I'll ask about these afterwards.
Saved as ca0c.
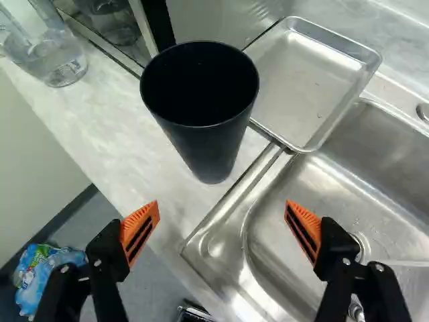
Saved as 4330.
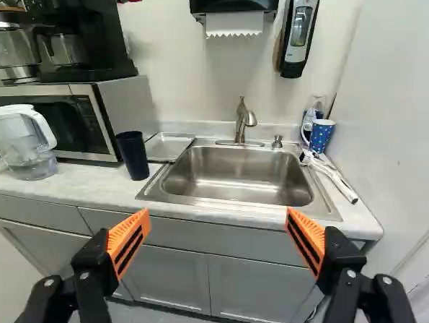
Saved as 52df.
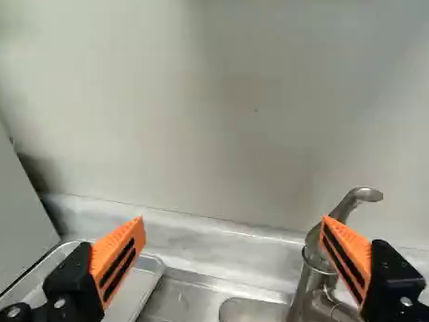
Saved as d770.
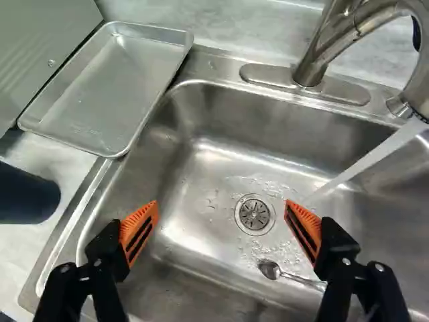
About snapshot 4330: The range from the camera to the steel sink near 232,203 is 509 millimeters.
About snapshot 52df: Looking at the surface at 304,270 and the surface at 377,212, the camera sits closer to the surface at 304,270.
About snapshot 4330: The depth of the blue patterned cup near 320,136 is 723 millimeters.
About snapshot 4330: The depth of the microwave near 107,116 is 604 millimeters.
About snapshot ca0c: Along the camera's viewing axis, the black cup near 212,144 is 124 millimeters out.
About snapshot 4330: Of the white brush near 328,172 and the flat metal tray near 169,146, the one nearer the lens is the white brush.
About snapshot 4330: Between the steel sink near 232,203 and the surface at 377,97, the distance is 523 millimeters.
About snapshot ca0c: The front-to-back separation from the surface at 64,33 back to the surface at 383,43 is 51 millimeters.
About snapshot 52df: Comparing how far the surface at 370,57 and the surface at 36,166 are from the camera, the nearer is the surface at 370,57.
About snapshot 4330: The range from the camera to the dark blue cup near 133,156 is 566 millimeters.
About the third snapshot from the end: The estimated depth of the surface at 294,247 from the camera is 473 millimeters.
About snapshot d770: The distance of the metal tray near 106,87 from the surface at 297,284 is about 612 millimeters.
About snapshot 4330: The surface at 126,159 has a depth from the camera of 573 millimeters.
